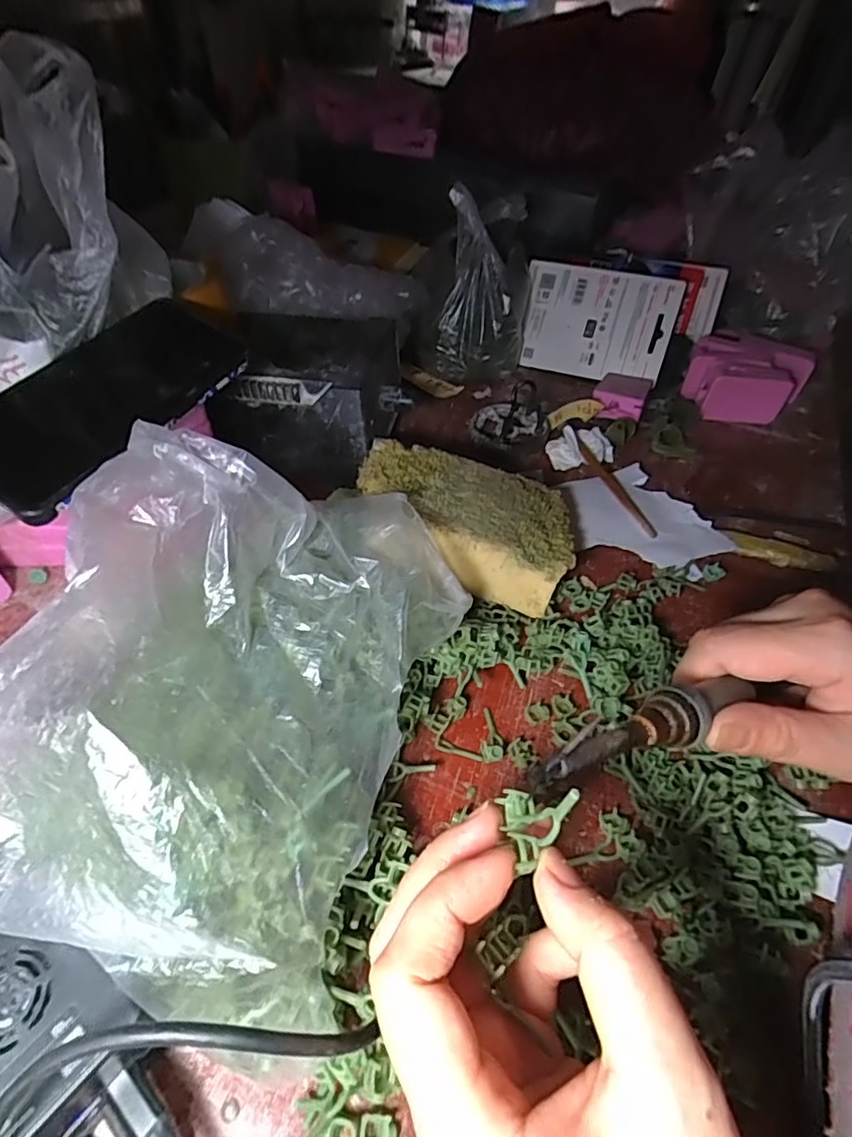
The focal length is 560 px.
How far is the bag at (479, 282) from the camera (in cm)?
53.2
